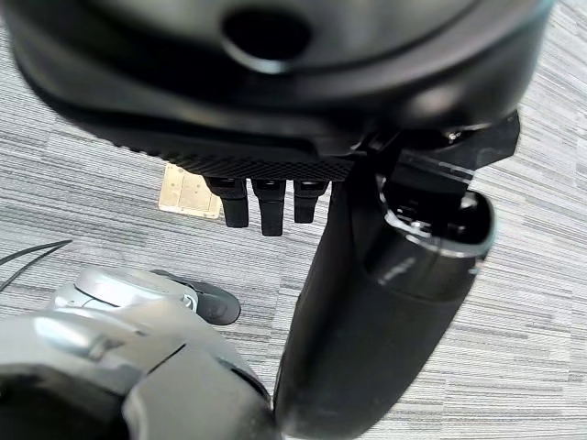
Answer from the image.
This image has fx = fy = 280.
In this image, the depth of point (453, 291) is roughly 7.2 centimetres.
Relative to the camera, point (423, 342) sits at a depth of 8.1 centimetres.
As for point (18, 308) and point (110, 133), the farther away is point (18, 308).
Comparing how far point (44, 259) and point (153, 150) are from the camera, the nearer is point (153, 150).
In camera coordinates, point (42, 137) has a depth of 49.9 centimetres.
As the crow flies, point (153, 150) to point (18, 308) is 63.8 centimetres.
